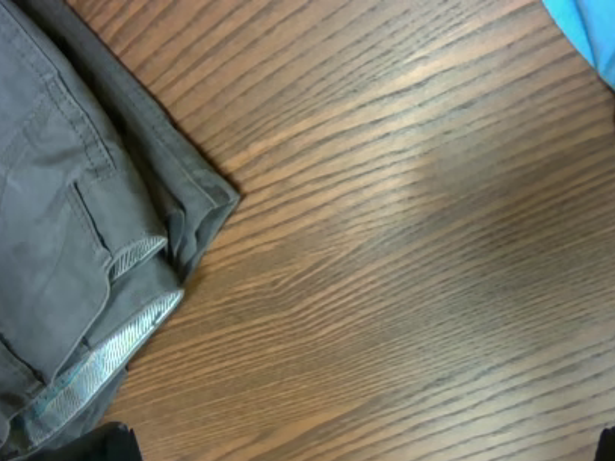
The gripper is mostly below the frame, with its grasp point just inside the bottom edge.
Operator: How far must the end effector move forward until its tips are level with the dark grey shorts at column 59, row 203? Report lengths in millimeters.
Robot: 212 millimeters from the fingertips.
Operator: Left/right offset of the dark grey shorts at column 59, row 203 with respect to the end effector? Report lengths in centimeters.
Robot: 18.7 centimeters left to line up with the dark grey shorts at column 59, row 203.
